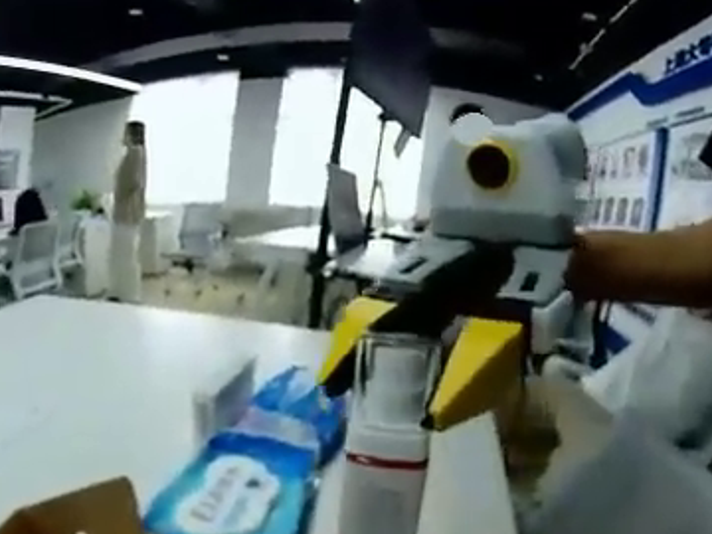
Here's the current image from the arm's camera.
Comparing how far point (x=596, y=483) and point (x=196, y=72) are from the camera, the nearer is point (x=596, y=483).
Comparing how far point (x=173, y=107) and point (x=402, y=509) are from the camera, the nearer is point (x=402, y=509).
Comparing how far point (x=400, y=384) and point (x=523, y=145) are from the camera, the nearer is point (x=400, y=384).
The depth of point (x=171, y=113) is 452.0 cm.
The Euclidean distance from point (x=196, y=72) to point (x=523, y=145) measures 520.8 cm.
